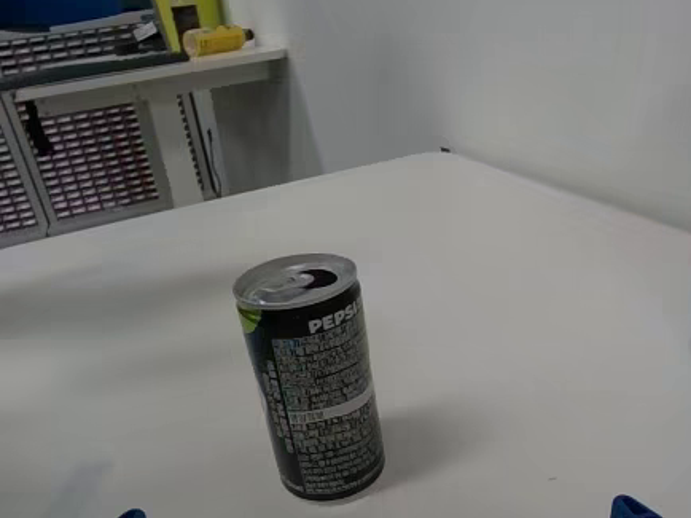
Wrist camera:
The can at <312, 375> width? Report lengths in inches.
Around 1.9 inches.
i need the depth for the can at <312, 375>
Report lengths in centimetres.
Around 25.7 centimetres.
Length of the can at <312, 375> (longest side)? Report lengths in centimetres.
Around 11.3 centimetres.
